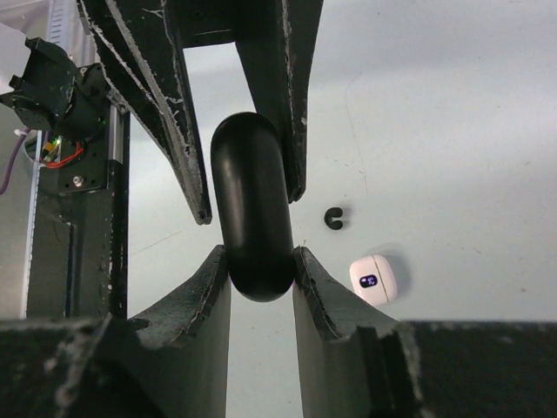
> Q: distance between the surface at (293,329) and the surface at (10,23), in mm?
Around 673 mm.
> Which is nearest the camera out of the surface at (10,23) and the surface at (57,285)?
The surface at (57,285).
> Can you tell how far the surface at (491,48) is from the camera, in mm?
Around 479 mm.
> The surface at (47,22) to the surface at (491,48), how far, in mm?
Around 668 mm.
